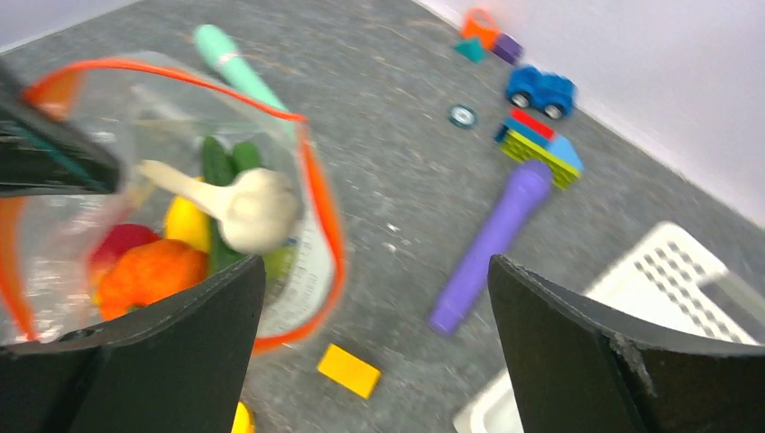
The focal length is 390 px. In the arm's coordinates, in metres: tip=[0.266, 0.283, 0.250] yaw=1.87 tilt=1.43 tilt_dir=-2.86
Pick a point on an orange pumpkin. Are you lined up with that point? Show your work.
Orange pumpkin: at (161, 266)
Going straight down, the gripper lands at: (342, 369)
Error right in the picture ≈ -0.133 m
Error up in the picture ≈ 0.046 m
Picture right, in the arm's axes = (cos(yaw), sin(yaw)) = (cos(1.87), sin(1.87)) = (-0.295, 0.956)
Picture up, in the arm's axes = (-sin(yaw), cos(yaw)) = (-0.956, -0.295)
Move = error right * picture right + error up * picture up = -0.133 * (-0.295, 0.956) + 0.046 * (-0.956, -0.295) = (-0.005, -0.141) m
Target = tip + move = (0.266, 0.283) + (-0.005, -0.141) = (0.261, 0.142) m
Length of the move = sqrt((-0.005)^2 + (-0.141)^2) = 0.141 m
Lined up (within 0.02 m)? 0.141 >= 0.02, so no
